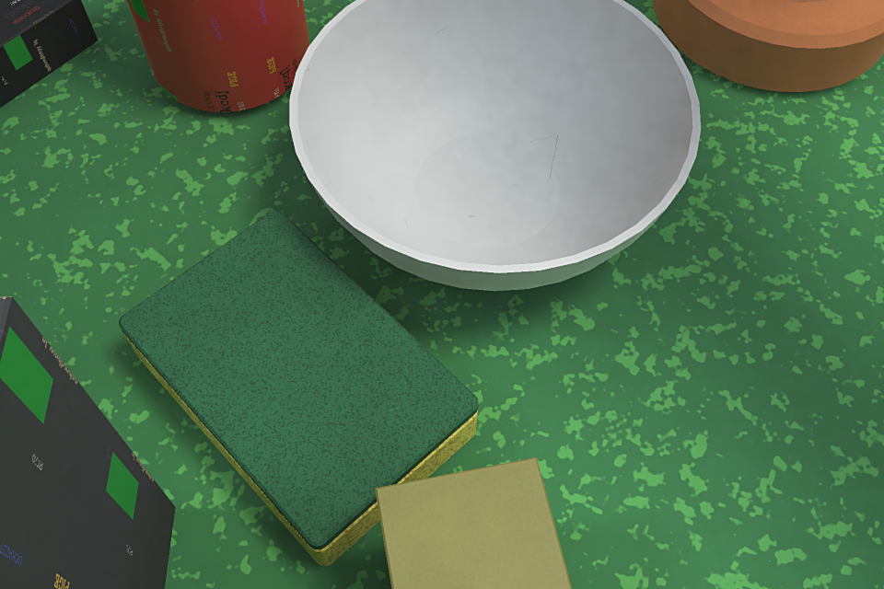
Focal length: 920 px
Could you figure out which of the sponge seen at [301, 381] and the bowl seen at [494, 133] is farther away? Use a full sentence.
In this photo, of the sponge seen at [301, 381] and the bowl seen at [494, 133], the more distant one is the bowl.
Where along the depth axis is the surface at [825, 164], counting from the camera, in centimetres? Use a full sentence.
Along the camera's viewing axis, the surface at [825, 164] is 40.6 centimetres out.
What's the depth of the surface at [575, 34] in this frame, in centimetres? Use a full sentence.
The camera sees the surface at [575, 34] at a depth of 39.3 centimetres.
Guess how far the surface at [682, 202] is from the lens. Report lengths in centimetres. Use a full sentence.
Relative to the camera, the surface at [682, 202] sits at a depth of 39.4 centimetres.
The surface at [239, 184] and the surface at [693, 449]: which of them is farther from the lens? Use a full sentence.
Given the surface at [239, 184] and the surface at [693, 449], the farther one from the lens is the surface at [239, 184].
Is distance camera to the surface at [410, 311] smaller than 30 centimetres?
no
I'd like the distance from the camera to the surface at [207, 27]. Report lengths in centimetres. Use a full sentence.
The range from the camera to the surface at [207, 27] is 36.9 centimetres.
